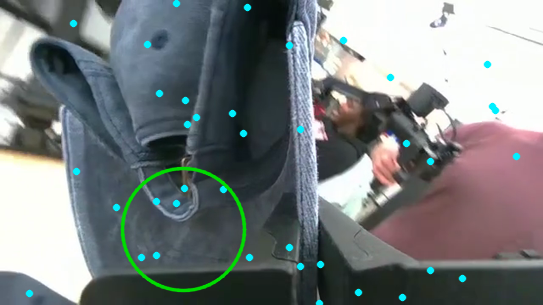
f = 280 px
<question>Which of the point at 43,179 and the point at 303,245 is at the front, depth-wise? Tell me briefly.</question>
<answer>The point at 303,245, by the look of it.</answer>
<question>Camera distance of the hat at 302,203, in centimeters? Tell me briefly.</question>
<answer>I'd say 8.3 cm.</answer>
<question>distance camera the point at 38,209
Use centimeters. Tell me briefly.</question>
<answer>I'd say 48.0 cm.</answer>
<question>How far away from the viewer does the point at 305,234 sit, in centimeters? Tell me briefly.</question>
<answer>Looks like 8.2 cm.</answer>
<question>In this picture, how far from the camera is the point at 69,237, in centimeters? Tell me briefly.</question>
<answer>The depth is 47.7 cm.</answer>
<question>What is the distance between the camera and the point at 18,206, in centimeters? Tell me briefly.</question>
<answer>46.6 cm.</answer>
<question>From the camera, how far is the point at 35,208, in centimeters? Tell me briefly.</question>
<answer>It's about 48.0 cm away.</answer>
